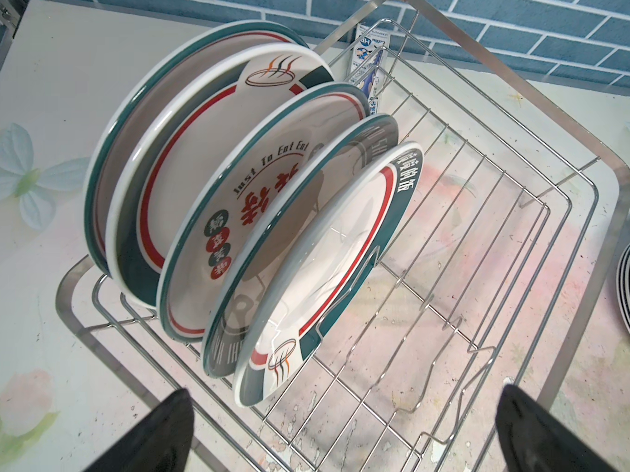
> If the image were rotated 180 degrees, which side would the dish rack at x=467, y=313 be on, right or left?
left
> Splitting the image down the middle, would the right piece hold less or more of the dish rack at x=467, y=313 than the left piece?
more
